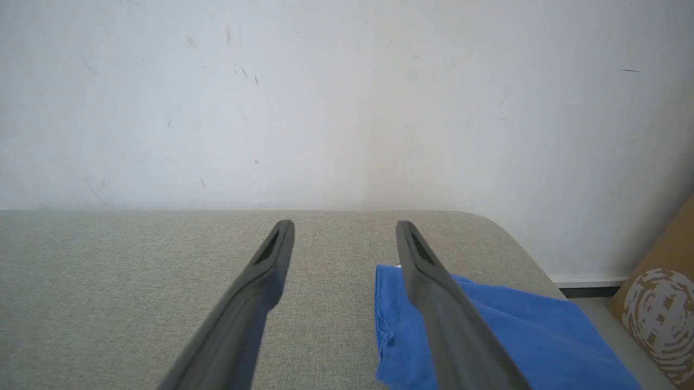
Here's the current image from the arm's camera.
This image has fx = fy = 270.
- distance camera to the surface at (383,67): 0.439 m
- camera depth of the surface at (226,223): 0.410 m
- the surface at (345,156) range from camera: 0.520 m
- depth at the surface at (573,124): 0.475 m
